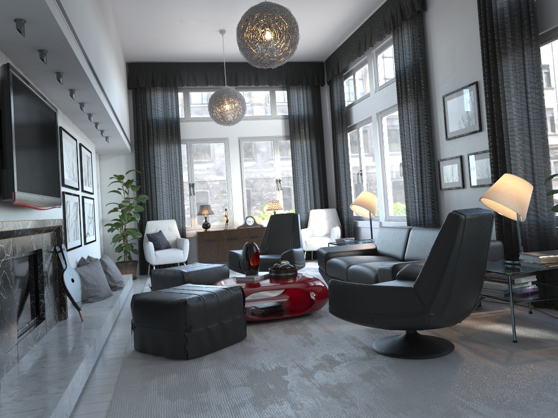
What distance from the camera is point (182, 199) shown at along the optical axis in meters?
7.87

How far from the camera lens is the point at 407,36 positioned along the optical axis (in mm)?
5635

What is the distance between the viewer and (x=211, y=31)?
21.9 feet

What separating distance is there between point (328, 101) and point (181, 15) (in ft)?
10.8

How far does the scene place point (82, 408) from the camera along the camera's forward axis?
2466 mm

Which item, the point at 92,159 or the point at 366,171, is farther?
the point at 366,171

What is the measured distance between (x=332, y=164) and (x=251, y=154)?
1398 mm

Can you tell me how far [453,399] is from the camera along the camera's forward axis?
7.41ft

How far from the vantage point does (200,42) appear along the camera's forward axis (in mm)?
7059

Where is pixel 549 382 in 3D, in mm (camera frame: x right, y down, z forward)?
(1244, 798, 2370)

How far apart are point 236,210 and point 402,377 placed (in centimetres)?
583

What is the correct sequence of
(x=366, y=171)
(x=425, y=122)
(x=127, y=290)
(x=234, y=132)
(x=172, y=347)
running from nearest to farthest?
(x=172, y=347)
(x=425, y=122)
(x=127, y=290)
(x=366, y=171)
(x=234, y=132)

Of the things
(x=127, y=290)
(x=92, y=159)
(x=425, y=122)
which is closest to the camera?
(x=425, y=122)

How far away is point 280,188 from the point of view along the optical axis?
8.30 metres

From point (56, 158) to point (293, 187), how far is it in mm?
5018

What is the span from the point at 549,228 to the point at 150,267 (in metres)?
5.68

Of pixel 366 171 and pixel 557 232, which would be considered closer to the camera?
pixel 557 232

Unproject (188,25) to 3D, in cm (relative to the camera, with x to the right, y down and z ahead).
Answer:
(-117, -236, 640)

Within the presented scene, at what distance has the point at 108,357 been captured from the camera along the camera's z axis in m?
3.32

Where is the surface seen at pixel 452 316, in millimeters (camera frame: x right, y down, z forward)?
(938, 580, 2767)

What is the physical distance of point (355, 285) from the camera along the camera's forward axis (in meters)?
2.86

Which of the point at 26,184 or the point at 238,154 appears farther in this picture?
the point at 238,154

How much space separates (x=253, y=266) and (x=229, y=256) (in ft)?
4.64
